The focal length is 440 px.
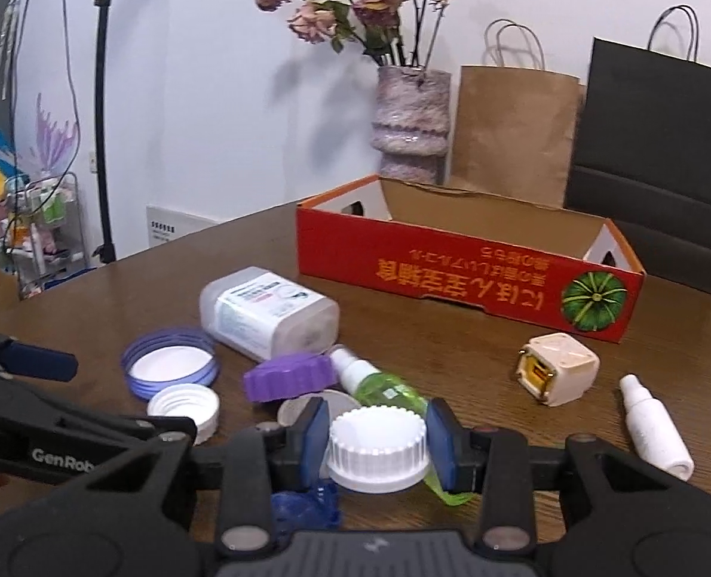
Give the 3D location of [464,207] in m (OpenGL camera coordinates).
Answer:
(0.148, 0.112, -0.589)

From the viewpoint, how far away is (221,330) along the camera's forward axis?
0.302 meters

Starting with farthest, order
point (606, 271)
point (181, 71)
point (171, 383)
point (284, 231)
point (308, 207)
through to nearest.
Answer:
1. point (181, 71)
2. point (284, 231)
3. point (308, 207)
4. point (606, 271)
5. point (171, 383)

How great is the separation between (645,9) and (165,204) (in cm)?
131.9

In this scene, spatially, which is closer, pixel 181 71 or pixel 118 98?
pixel 181 71

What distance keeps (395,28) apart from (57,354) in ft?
2.075

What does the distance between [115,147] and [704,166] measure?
5.328 ft

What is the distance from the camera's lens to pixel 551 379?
0.262 metres

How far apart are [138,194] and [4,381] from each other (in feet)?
4.561

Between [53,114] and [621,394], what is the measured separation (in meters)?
2.189

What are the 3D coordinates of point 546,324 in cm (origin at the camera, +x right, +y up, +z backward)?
(17.2, -3.2, -37.4)

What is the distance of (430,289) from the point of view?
406mm

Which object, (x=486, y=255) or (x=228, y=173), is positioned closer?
(x=486, y=255)

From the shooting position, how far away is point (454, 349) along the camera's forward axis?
1.101 feet

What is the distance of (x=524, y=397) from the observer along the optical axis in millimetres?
283

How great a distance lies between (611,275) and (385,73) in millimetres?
508

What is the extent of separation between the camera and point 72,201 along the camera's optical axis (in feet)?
5.053

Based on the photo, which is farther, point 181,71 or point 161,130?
point 161,130

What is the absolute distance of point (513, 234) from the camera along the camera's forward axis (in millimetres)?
574

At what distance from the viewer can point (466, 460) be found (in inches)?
3.56

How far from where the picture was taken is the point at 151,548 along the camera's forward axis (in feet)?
0.161

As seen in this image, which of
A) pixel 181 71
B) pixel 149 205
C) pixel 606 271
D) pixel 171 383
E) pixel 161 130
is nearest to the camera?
pixel 171 383

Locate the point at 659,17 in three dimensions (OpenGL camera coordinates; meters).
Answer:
(0.483, 0.452, -0.492)
